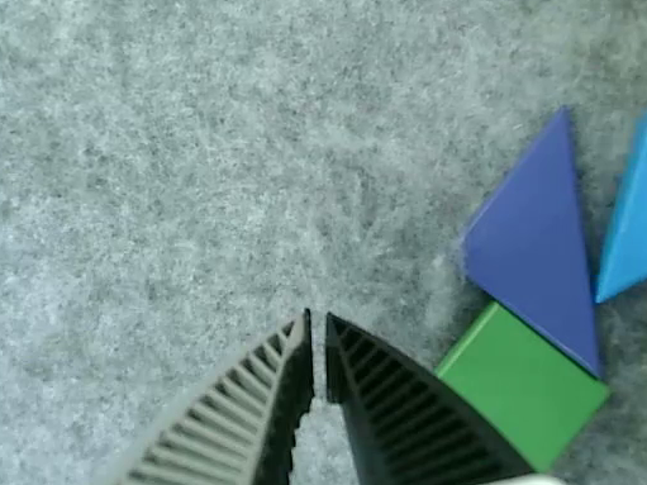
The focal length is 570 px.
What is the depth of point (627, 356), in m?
0.146
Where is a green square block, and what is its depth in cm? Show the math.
Position in the image: (523, 383)
Edge pixels: (462, 337), (577, 432)
Apparent size = √((577 − 462)² + (432 − 337)²) = 149 px
Physical size ≈ 3.5 cm
Distance = focal length × physical size / apparent size = 570 × 3.5 / 149 = 13.4 cm
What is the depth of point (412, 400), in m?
0.100
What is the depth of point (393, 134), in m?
0.151
